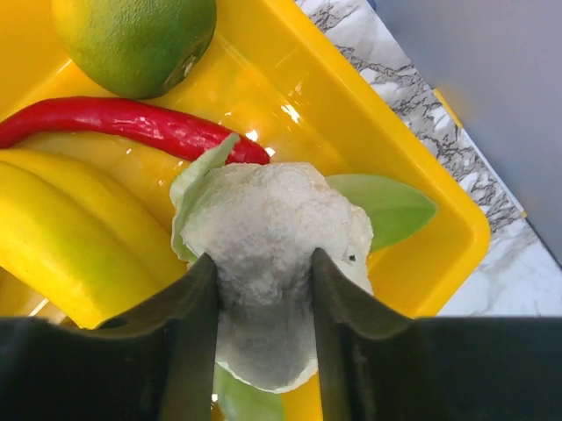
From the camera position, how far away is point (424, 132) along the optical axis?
236mm

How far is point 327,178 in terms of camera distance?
0.188 meters

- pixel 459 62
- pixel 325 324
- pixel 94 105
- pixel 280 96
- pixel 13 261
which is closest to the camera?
pixel 325 324

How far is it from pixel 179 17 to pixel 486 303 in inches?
10.63

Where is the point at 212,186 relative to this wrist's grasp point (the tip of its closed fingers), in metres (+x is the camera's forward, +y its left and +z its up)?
(0.001, 0.025, 0.031)

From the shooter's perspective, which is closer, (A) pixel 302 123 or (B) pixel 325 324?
(B) pixel 325 324

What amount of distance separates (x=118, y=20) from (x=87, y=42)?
0.058 feet

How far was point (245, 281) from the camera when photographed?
0.127 m

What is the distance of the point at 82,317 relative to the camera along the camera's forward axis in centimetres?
13.8

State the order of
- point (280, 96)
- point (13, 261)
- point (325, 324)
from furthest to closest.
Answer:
point (280, 96), point (13, 261), point (325, 324)

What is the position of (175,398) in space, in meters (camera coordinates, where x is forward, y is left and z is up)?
(0.070, 0.022, -0.038)

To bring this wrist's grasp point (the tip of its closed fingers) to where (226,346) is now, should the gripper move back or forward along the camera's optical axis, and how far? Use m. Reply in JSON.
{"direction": "back", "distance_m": 0.018}

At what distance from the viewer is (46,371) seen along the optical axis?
0.038 metres

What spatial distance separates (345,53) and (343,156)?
6.9 centimetres

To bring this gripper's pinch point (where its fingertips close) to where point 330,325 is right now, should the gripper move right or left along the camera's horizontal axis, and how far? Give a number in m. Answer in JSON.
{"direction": "right", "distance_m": 0.017}

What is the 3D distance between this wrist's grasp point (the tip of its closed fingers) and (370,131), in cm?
8.2

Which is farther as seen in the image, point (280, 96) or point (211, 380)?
point (280, 96)

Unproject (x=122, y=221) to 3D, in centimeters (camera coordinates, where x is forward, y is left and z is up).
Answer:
(15.7, 7.4, -0.4)

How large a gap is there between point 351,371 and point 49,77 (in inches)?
8.32

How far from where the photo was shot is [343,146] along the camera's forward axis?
0.205m

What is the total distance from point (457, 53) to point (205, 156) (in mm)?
199

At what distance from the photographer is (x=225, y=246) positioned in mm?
130

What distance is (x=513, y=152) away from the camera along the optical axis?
0.256 metres

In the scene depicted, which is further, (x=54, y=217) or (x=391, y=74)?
(x=391, y=74)

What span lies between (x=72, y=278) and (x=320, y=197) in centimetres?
10.3

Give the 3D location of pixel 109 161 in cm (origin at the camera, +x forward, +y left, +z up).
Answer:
(19.5, 9.9, 2.9)

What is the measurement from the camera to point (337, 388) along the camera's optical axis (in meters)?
0.068
